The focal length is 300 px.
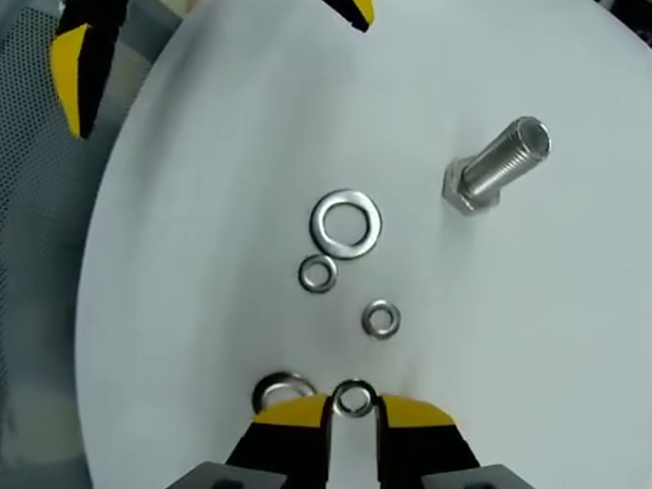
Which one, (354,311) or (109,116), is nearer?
(354,311)

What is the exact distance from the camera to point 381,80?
16.5 cm

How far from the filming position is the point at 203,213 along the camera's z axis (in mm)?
158

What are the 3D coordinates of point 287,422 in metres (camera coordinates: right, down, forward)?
(-0.012, 0.053, 0.078)

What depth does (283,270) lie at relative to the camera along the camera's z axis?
15.2 centimetres

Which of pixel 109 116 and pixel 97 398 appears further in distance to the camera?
pixel 109 116

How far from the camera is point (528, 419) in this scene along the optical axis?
13.3 centimetres

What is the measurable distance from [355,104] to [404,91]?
0.032 meters

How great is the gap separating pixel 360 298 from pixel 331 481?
4.31 inches

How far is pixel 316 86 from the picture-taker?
0.545ft

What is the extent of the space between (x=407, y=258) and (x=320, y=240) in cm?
4.5

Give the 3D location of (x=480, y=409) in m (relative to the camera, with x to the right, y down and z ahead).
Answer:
(0.087, 0.093, 0.136)

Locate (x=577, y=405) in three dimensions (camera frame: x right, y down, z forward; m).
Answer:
(0.171, 0.108, 0.131)

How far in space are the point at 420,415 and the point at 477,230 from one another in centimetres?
10.7

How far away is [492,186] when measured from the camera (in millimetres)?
123

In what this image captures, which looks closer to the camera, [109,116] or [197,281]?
[197,281]

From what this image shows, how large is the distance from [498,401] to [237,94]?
0.242m

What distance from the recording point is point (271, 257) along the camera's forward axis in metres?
0.153

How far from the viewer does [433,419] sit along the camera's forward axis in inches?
3.04

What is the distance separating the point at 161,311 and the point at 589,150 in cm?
31.1

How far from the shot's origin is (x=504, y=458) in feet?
0.426
